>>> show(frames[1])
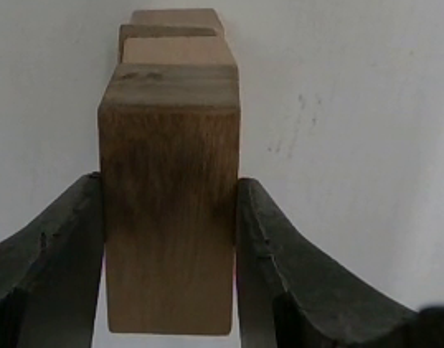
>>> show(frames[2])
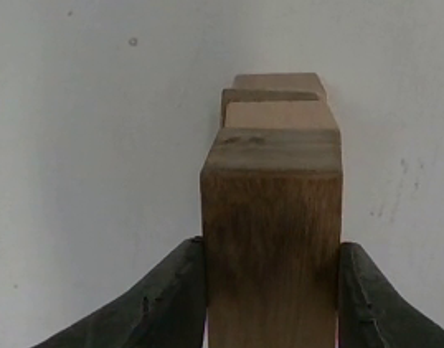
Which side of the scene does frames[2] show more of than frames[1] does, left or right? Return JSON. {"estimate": "left"}
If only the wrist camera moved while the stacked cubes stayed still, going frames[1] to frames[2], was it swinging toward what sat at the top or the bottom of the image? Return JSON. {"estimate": "the top"}
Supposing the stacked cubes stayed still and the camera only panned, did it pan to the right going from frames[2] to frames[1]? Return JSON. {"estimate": "yes"}
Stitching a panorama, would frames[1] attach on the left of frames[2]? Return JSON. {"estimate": "no"}
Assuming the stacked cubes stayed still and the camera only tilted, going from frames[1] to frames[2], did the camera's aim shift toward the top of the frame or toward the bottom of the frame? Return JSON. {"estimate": "toward the top of the frame"}
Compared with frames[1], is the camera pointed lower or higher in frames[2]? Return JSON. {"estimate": "higher"}
